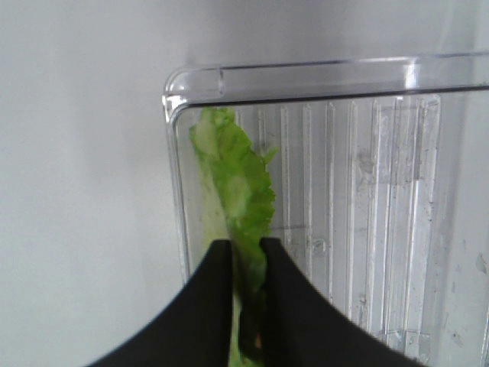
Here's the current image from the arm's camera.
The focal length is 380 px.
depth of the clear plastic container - 0.195 m
